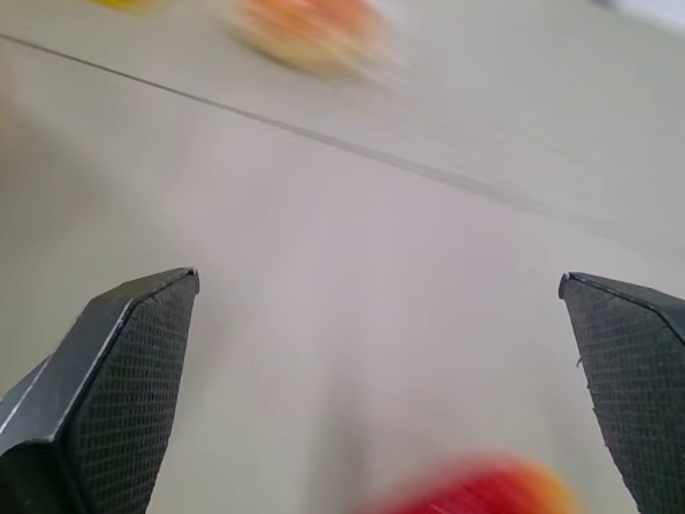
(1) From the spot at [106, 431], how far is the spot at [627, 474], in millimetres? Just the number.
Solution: 75
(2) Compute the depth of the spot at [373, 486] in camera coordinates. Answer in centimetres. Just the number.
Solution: 17.7
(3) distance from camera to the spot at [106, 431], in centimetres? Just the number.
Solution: 6.4
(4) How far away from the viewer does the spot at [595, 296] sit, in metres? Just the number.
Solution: 0.093
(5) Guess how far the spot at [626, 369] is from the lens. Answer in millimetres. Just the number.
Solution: 82
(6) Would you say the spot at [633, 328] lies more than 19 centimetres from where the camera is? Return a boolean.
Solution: False
